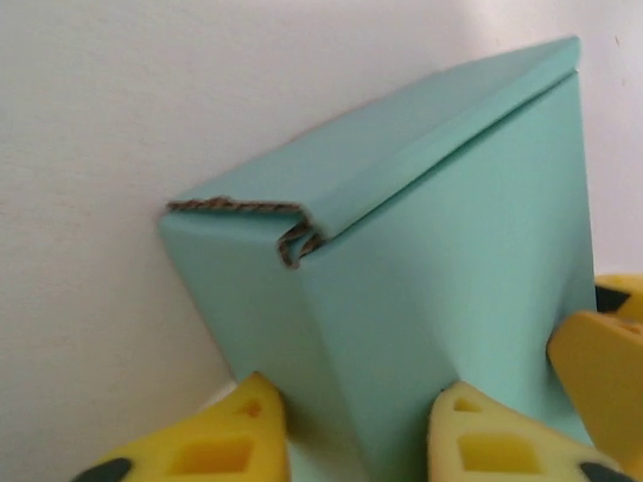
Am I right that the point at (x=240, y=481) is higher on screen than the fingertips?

No.

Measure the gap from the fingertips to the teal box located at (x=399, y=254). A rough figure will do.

About 0.04 metres straight-line.

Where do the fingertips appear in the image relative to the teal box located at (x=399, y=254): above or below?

In the image, the fingertips are below the teal box located at (x=399, y=254).

